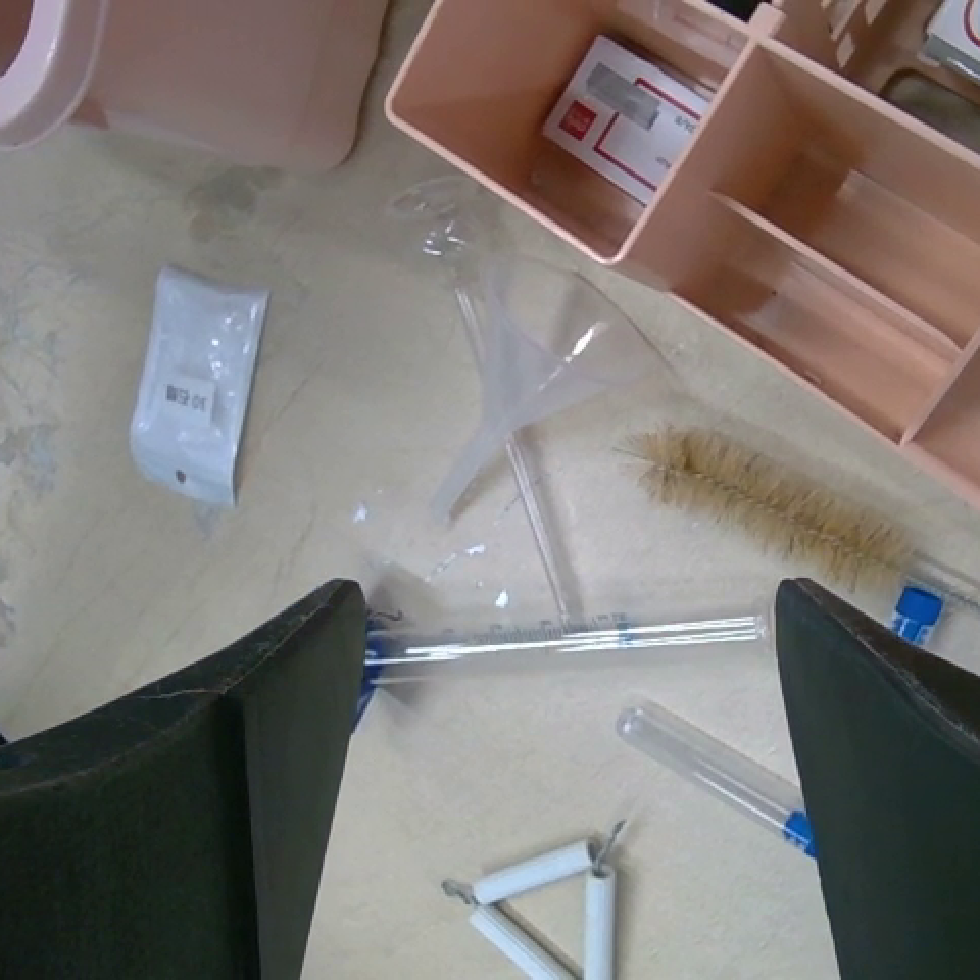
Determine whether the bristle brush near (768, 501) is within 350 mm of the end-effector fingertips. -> Yes.
